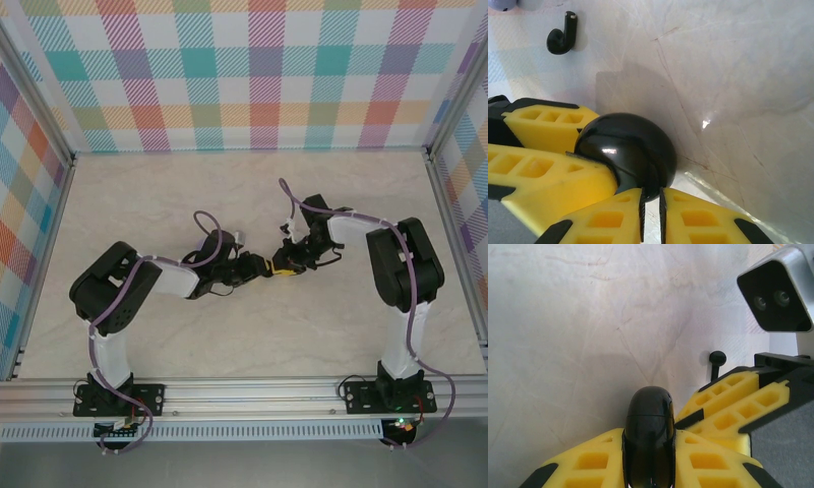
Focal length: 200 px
Question: Depth estimate for the table at pixel [564, 346], please.
Answer: 80mm

Question: How far is pixel [788, 368] away from the charging case at pixel [650, 422]?
Answer: 97mm

Question: Quick one: depth of the charging case at pixel [650, 422]?
Answer: 77mm

Question: So how far is pixel [547, 359] from the table at pixel [564, 346]?
Answer: 9mm

Question: Is pixel [728, 439] at a shallower depth than pixel [728, 378]?
Answer: yes

Question: Estimate the camera's range to pixel [547, 359].
Answer: 75mm

